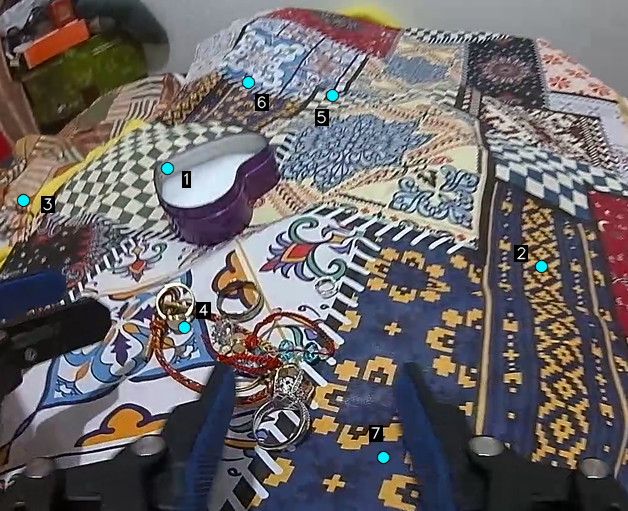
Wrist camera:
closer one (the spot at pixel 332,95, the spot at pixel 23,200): The spot at pixel 332,95
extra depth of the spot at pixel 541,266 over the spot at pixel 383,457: 9.2 cm
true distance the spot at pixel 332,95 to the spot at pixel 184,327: 45.1 cm
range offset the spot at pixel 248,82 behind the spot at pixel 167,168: 22.3 cm
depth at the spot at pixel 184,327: 17.1 cm
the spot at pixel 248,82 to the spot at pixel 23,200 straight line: 55.4 cm
